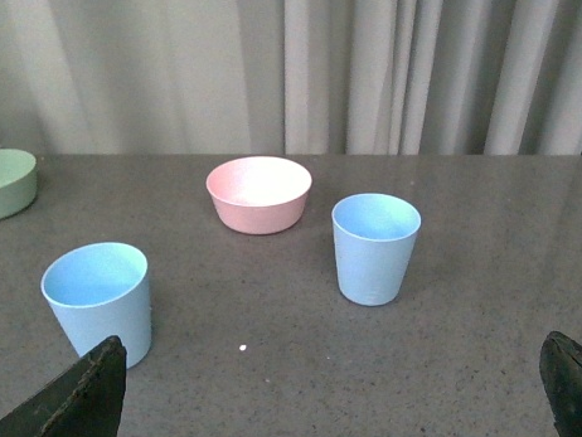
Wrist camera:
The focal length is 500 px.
Depth to the cup at [374, 226], please.
approx. 479 millimeters
What lateral correction lines the TCP up with the cup at [374, 226]?
right by 71 millimeters
